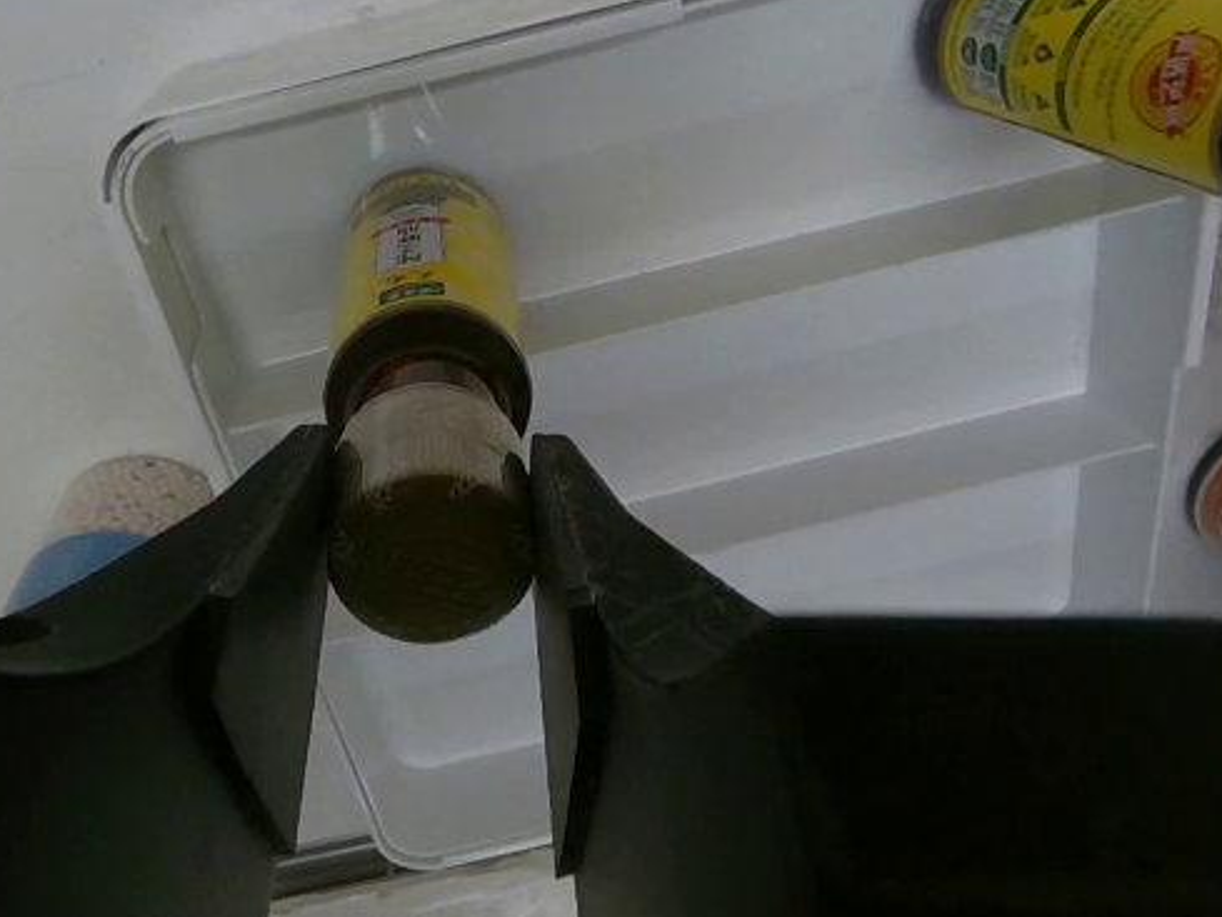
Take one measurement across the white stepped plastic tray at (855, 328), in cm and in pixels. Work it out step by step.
True span ~ 27.9 cm
Edge pixels: (123, 229), (1210, 240)
Span in pixels = sqrt((1210 - 123)**2 + (240 - 229)**2) = 1087 px
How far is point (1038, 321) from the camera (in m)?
0.30
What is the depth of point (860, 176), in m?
0.28
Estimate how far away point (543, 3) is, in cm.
24.5
